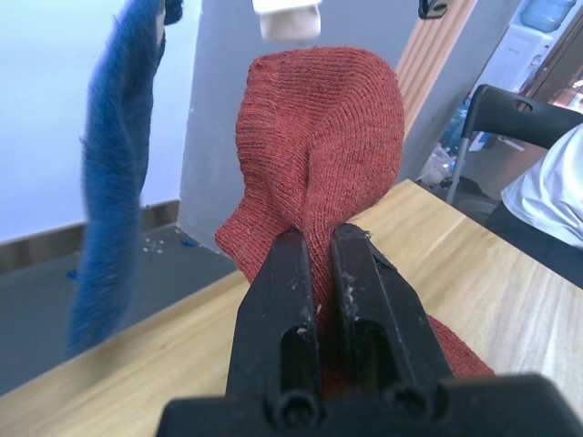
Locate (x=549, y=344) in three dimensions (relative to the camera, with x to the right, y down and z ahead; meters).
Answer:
(0.253, 0.127, 0.352)

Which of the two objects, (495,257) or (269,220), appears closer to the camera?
(269,220)

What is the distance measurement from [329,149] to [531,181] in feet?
3.11

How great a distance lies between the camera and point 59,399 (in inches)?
7.74

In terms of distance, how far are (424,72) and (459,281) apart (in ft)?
0.75

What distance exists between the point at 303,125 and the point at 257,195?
0.086 ft

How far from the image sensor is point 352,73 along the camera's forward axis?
0.11m

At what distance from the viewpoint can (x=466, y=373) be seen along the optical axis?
96 mm

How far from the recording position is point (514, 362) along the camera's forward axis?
0.32 meters

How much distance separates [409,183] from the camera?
21.47 inches

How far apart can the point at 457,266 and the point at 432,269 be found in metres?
0.04

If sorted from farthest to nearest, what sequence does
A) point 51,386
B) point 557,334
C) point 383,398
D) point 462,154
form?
point 462,154 → point 557,334 → point 51,386 → point 383,398

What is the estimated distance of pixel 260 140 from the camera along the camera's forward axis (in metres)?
0.11

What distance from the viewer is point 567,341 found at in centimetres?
36.3

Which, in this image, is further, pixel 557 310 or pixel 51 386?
pixel 557 310

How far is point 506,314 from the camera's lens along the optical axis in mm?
369

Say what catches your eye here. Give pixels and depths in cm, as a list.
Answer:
- blue sock (118, 181): 14.8 cm
- red sock (320, 147): 10.6 cm
- black chair (519, 109): 91.6 cm

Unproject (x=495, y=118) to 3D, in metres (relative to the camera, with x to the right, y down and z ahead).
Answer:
(0.522, -0.251, 0.927)
